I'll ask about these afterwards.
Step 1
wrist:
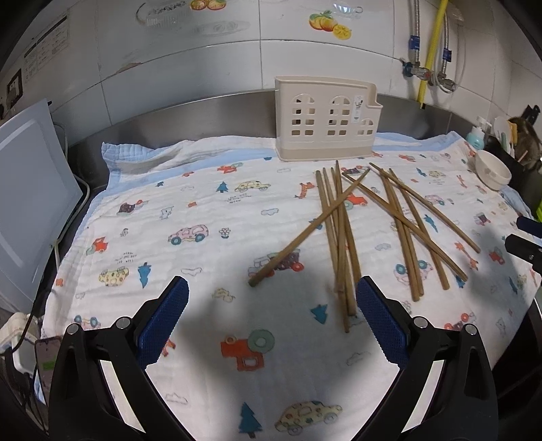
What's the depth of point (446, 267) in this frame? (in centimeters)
Roughly 18.3 centimeters.

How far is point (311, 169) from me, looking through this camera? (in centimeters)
33.4 centimeters from the camera.

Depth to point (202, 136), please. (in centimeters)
Point (202, 136) sits about 36.9 centimeters away.

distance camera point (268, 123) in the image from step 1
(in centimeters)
That's 38.4 centimeters.

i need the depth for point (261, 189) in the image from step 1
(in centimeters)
It's about 29.5 centimeters away.

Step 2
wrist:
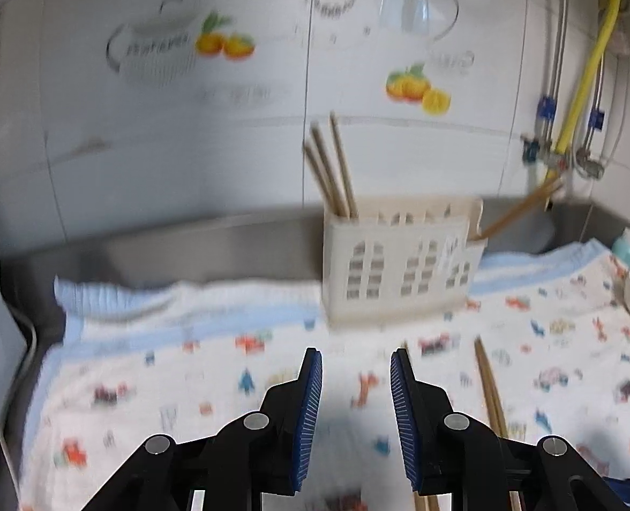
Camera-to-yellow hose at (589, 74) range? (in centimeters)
I'd say 33.6 centimeters.

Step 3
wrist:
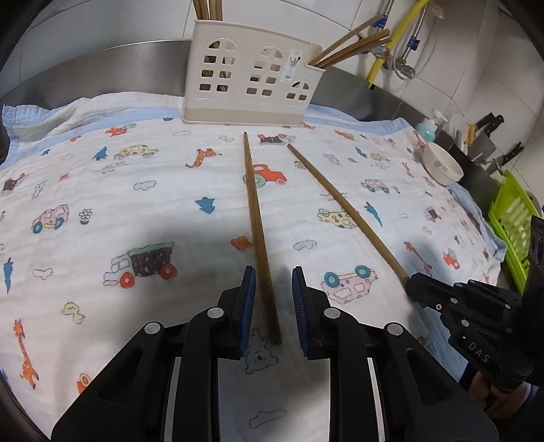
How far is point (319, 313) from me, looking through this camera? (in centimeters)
Maybe 8.1 centimeters.

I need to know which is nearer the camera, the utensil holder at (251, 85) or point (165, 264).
It's point (165, 264).

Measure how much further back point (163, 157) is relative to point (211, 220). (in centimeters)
3.1 centimeters.

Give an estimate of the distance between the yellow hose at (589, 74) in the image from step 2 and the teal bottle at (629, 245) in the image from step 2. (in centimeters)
About 33.2 centimeters apart.

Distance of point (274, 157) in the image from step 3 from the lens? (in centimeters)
About 23.3 centimeters from the camera.

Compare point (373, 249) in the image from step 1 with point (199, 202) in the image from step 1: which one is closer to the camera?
The closer one is point (373, 249) in the image from step 1.

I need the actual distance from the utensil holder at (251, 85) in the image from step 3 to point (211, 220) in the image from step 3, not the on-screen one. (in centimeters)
Roughly 19.2 centimeters in a straight line.

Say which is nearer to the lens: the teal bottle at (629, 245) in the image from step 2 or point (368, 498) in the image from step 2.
Going with point (368, 498) in the image from step 2.

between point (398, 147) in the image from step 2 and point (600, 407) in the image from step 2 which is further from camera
Point (398, 147) in the image from step 2, I'd say.

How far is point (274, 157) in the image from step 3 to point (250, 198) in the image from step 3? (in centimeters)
I'd say 7.9 centimeters.

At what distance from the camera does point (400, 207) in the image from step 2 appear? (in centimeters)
About 37.6 centimeters.

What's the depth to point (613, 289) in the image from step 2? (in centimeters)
Around 42.9 centimeters.

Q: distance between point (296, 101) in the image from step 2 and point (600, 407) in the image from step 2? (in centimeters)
50.6 centimeters or so.

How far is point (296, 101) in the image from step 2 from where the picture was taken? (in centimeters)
That's 35.3 centimeters.

